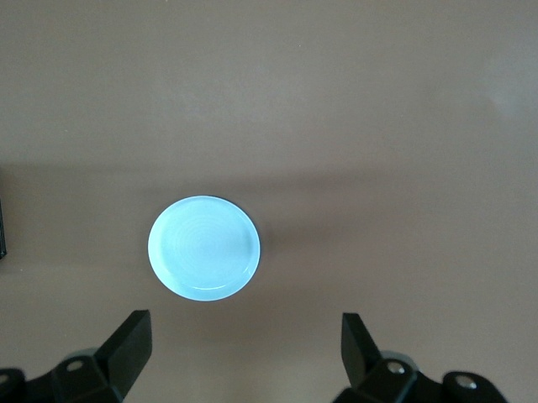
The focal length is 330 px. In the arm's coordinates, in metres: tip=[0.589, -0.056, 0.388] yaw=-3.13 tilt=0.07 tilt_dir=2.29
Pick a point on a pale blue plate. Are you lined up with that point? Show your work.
Pale blue plate: pixel (204, 239)
Spot straight below the gripper: (252, 199)
Offset right in the picture ≈ -0.082 m
Offset up in the picture ≈ -0.068 m
Picture right, in the arm's axes = (cos(yaw), sin(yaw)) = (cos(-3.13), sin(-3.13)) = (-1.000, -0.012)
Picture up, in the arm's axes = (-sin(yaw), cos(yaw)) = (0.012, -1.000)
Move = offset right × picture right + offset up × picture up = -0.082 × (-1.000, -0.012) + (-0.068) × (0.012, -1.000) = (0.081, 0.069) m
Goal = tip + move = (0.589, -0.056) + (0.081, 0.069) = (0.670, 0.013) m
Length of the move = √(0.081² + 0.069²) = 0.106 m
Lined up (within 0.02 m)? 0.106 ≥ 0.02, so no
